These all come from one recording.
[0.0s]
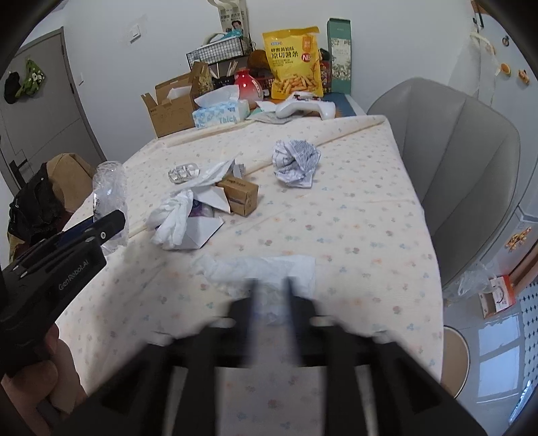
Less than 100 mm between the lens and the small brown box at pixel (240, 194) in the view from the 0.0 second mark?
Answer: no
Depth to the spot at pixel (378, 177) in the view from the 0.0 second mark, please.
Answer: 269 mm
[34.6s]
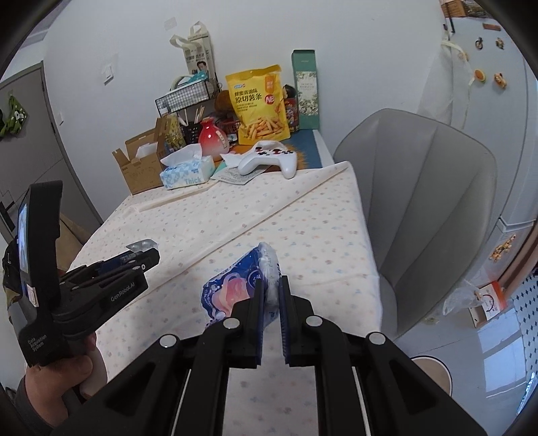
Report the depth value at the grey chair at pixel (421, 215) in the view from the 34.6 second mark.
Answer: 404 mm
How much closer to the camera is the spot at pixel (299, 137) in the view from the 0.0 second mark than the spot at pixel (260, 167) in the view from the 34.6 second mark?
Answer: 201 mm
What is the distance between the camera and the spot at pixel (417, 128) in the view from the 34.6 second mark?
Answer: 377 mm
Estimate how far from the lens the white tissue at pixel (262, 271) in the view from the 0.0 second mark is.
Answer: 154 mm
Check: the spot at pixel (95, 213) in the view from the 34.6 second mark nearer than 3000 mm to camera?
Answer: yes
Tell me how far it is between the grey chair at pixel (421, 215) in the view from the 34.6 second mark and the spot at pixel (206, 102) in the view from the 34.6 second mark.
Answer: 859 mm
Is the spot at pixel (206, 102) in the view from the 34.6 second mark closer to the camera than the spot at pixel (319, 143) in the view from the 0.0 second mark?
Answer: no
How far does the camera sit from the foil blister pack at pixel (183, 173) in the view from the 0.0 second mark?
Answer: 308 mm
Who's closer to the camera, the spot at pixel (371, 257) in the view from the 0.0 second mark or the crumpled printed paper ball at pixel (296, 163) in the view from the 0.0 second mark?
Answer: the spot at pixel (371, 257) in the view from the 0.0 second mark
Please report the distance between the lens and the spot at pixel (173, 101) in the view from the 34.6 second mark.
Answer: 679 mm
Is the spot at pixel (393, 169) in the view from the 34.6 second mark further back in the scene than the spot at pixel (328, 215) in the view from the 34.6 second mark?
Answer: yes
